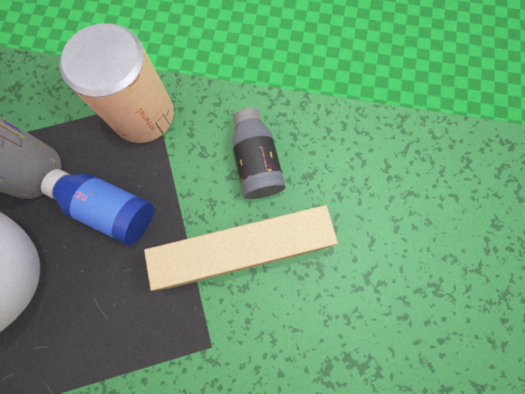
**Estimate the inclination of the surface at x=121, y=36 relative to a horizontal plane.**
roughly 0 deg

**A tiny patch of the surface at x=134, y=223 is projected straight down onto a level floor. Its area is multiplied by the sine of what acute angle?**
roughly 1 deg

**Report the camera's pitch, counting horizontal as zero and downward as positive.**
roughly 77 deg

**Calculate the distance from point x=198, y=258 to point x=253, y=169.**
roughly 10.3 cm

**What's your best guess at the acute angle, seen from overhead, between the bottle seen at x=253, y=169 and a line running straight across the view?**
roughly 77 deg

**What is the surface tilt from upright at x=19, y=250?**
roughly 8 deg

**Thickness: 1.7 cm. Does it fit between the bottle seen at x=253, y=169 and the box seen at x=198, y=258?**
yes

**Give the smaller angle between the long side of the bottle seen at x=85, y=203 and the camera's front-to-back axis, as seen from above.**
roughly 64 deg

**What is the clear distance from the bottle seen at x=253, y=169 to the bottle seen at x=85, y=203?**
roughly 9.6 cm

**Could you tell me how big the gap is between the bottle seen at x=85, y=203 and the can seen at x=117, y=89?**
roughly 5.4 cm

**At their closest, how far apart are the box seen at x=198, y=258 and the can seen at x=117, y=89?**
roughly 13.0 cm

